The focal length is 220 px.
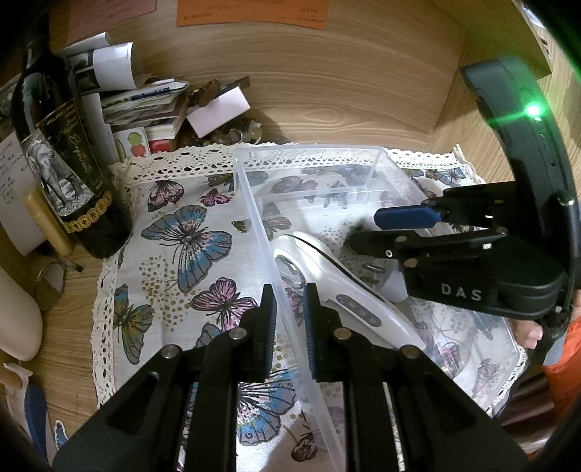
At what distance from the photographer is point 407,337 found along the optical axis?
0.14 m

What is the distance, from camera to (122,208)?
0.632 ft

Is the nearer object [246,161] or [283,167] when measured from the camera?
[246,161]

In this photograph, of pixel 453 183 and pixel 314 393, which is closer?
pixel 314 393

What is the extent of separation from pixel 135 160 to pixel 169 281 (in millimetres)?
137

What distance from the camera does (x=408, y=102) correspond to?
1.119 feet

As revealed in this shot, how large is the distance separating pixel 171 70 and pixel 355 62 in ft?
0.91

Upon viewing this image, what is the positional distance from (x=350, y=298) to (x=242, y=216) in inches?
5.28

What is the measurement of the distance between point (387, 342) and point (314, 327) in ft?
0.37

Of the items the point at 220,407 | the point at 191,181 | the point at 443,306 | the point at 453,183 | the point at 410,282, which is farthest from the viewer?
the point at 453,183

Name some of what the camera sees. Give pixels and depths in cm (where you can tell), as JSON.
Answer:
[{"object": "butterfly-print cloth", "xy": [182, 254], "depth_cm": 18.8}, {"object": "dark wine bottle", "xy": [62, 171]}, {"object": "clear plastic bin", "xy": [254, 203]}]

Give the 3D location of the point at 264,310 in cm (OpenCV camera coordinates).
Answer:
(-1.1, 3.3, 9.4)

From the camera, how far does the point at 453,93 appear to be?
0.31 meters

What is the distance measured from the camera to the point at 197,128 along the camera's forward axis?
22.3cm

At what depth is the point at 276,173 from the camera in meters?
0.21

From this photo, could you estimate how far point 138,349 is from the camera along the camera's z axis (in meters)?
0.13

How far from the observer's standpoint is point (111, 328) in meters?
0.13

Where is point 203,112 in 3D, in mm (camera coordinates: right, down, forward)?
(-100, -141, 216)
